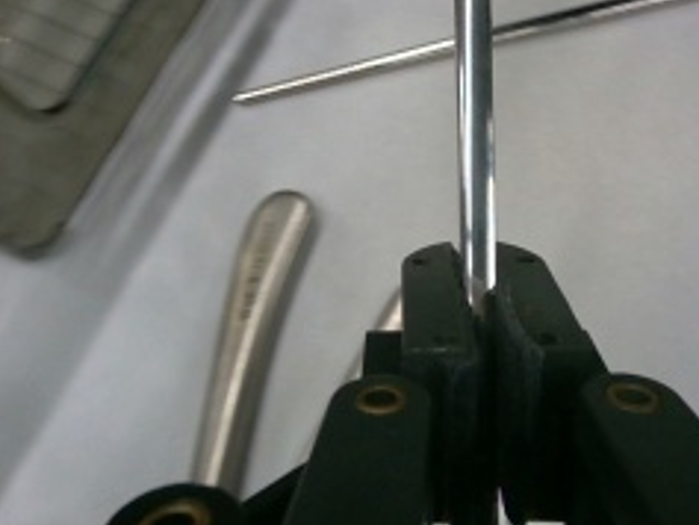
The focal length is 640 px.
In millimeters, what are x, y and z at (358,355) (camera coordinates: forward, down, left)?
(180, 26, -3)

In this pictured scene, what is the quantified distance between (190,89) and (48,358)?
90mm

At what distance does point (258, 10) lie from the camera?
0.689ft

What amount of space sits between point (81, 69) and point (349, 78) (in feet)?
0.247

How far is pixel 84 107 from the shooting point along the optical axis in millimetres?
180

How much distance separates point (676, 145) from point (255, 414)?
0.146 m

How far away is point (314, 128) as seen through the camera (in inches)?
7.79

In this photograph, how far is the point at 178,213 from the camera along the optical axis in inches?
7.72

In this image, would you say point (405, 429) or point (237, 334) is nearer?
point (405, 429)

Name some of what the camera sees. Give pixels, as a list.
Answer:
- thin metal chopstick (470,75)

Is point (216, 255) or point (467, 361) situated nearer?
point (467, 361)

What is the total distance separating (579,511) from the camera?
7.2 cm

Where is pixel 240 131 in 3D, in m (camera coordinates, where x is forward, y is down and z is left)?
(0.200, -0.040, 0.033)

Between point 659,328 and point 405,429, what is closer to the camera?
point 405,429

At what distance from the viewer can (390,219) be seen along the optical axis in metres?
0.188

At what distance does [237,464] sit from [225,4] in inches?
5.63

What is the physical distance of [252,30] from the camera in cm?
20.9

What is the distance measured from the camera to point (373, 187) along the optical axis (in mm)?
191
